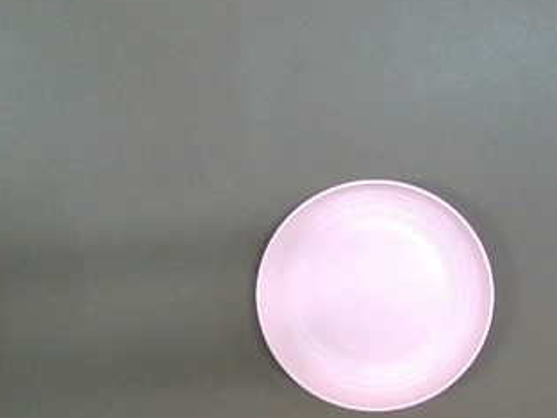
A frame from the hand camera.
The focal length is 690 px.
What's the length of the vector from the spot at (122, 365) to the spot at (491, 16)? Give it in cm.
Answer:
43.6 cm.
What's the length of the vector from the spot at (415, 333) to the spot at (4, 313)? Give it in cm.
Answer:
36.1 cm.
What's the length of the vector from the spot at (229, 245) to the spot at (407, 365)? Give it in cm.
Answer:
18.5 cm.
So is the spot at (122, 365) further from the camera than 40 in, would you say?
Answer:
No.
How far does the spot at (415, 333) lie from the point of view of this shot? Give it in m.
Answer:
0.577 m.
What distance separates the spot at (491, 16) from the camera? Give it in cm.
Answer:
55.1 cm.
